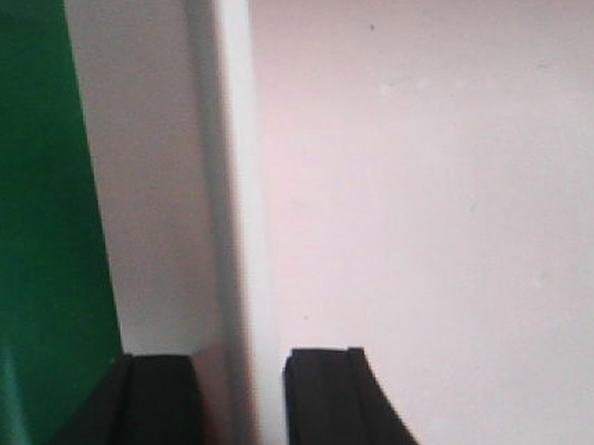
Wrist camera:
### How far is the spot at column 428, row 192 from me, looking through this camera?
23.6 cm

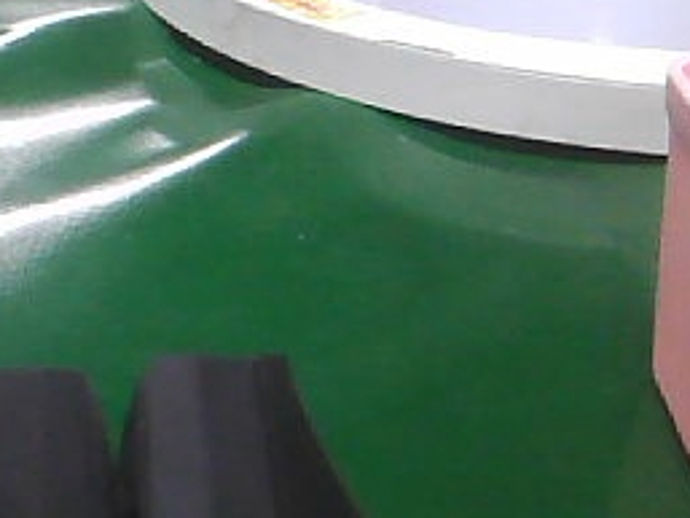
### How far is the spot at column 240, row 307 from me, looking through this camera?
45.8 cm

